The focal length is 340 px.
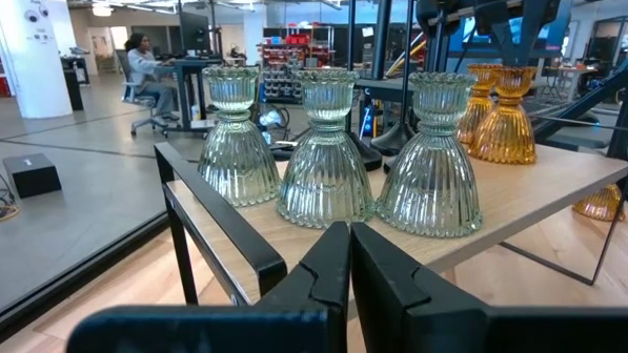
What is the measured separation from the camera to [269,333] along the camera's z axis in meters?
0.036

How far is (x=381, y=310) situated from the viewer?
73 mm

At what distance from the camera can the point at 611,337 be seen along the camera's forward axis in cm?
3.5

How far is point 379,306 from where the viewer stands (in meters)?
0.074

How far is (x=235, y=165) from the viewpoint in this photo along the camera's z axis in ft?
0.742

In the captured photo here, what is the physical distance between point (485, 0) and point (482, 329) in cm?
39.4

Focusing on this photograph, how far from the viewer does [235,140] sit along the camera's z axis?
0.745 feet

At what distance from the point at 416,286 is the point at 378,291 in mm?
12

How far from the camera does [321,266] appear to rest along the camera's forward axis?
74mm

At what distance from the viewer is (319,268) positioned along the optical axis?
73 millimetres

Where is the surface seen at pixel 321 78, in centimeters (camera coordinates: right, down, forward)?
(0.4, -5.6, 19.4)

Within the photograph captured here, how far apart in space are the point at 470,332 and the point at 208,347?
0.029 meters

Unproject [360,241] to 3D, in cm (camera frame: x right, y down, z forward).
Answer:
(1.2, 1.7, 9.0)

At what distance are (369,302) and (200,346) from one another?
5.3 centimetres

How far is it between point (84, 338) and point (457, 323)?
4.3cm

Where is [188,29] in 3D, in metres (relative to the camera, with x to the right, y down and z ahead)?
(-0.878, -1.030, 2.388)

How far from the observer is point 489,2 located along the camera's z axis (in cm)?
33.9
